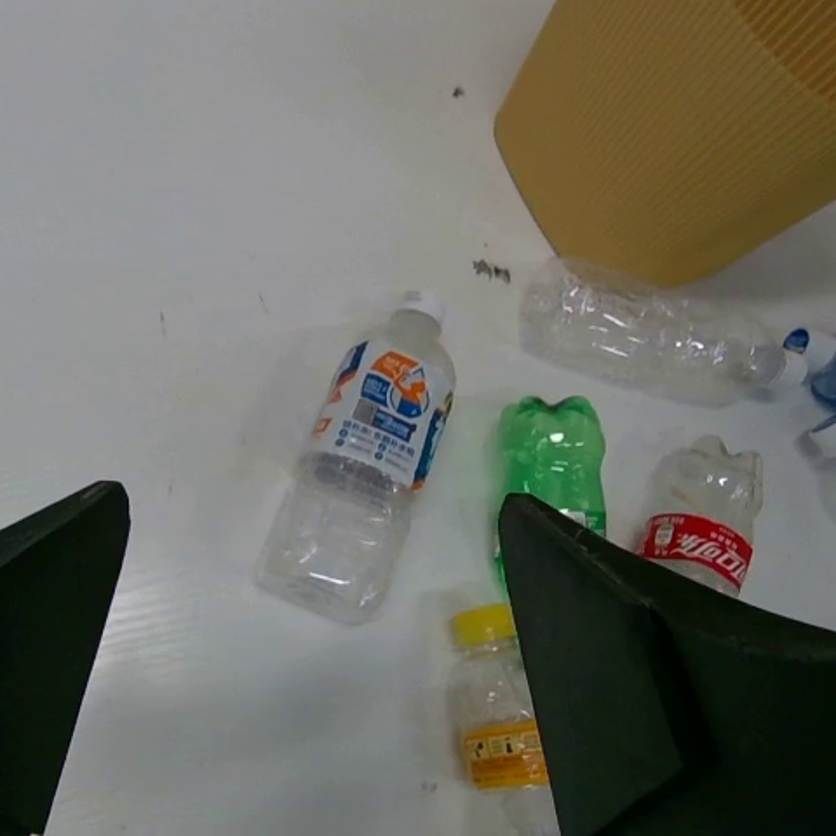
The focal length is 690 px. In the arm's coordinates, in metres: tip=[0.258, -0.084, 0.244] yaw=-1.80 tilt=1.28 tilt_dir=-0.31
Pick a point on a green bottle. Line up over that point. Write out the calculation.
Green bottle: at (549, 444)
Where the gripper would land: (206, 617)
Gap right in the image ≈ 0.178 m
Gap up in the image ≈ 0.096 m
Image right, in the arm's axes = (cos(yaw), sin(yaw)) = (cos(-1.80), sin(-1.80)) = (-0.227, -0.974)
Image up, in the arm's axes = (-sin(yaw), cos(yaw)) = (0.974, -0.227)
Move = gap right × image right + gap up × image up = 0.178 × (-0.227, -0.974) + 0.096 × (0.974, -0.227) = (0.053, -0.195) m
New position = tip + move = (0.258, -0.084) + (0.053, -0.195) = (0.311, -0.279) m
Length of the move = √(0.053² + (-0.195)²) = 0.202 m
Lined up already (within 0.02 m)? 0.202 ≥ 0.02, so no
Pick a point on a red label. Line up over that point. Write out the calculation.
Red label: at (692, 539)
Where the gripper would land: (206, 617)
Gap right in the image ≈ 0.272 m
Gap up in the image ≈ 0.051 m
Image right, in the arm's axes = (cos(yaw), sin(yaw)) = (cos(-1.80), sin(-1.80)) = (-0.227, -0.974)
Image up, in the arm's axes = (-sin(yaw), cos(yaw)) = (0.974, -0.227)
Move = gap right × image right + gap up × image up = 0.272 × (-0.227, -0.974) + 0.051 × (0.974, -0.227) = (-0.012, -0.277) m
New position = tip + move = (0.258, -0.084) + (-0.012, -0.277) = (0.246, -0.361) m
Length of the move = √((-0.012)² + (-0.277)²) = 0.277 m
Lined up already (within 0.02 m)? 0.277 ≥ 0.02, so no
